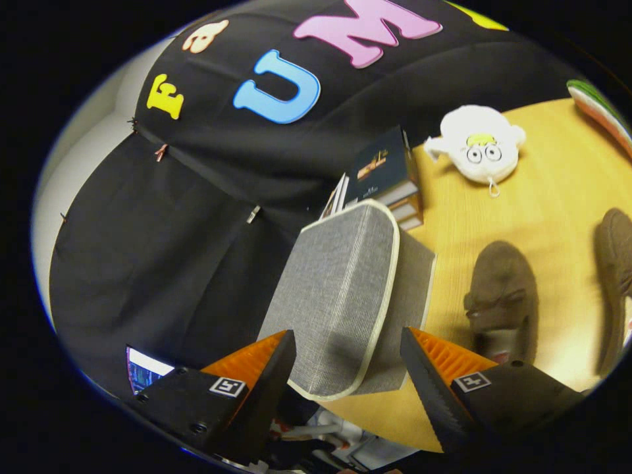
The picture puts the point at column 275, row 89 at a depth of 0.606 metres.
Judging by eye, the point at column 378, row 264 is 0.239 metres from the camera.
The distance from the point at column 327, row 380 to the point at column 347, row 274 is 0.128 metres.
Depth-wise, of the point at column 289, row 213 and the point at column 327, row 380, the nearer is the point at column 327, row 380.
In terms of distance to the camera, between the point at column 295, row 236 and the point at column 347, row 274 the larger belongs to the point at column 295, row 236.
